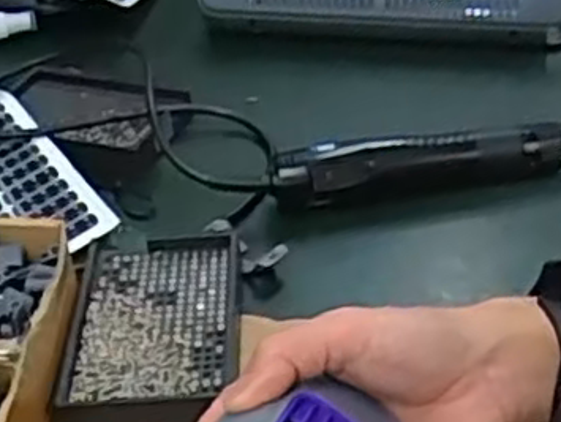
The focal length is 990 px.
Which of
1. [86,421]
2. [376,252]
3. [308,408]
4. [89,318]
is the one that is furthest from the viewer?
[376,252]

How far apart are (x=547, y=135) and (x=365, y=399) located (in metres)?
0.324

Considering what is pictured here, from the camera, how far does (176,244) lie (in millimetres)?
597

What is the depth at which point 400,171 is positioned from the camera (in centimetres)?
64.9

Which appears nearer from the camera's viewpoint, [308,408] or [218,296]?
[308,408]

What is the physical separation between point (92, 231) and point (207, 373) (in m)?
0.157

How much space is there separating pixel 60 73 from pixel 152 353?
346mm

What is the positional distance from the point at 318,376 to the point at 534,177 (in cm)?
31.7

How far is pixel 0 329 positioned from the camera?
20.02 inches

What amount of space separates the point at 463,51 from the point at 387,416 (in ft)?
1.553

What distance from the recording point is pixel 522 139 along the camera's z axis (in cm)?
65.4

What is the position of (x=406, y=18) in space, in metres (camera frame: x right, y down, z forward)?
(0.106, -0.161, 0.830)

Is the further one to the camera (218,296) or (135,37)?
(135,37)

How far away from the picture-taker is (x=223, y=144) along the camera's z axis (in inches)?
28.69

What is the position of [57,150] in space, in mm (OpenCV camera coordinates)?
(-152, -41, 681)

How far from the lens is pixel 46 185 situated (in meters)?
0.666

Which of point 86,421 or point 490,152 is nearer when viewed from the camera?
point 86,421

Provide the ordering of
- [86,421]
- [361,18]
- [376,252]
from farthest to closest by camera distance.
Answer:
1. [361,18]
2. [376,252]
3. [86,421]

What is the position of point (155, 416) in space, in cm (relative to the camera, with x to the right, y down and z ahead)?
(-6.2, 10.2, 49.1)

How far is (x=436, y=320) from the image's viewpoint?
39.4cm

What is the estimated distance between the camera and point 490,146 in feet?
2.135

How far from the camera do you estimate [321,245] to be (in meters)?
0.619

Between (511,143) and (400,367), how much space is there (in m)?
0.304
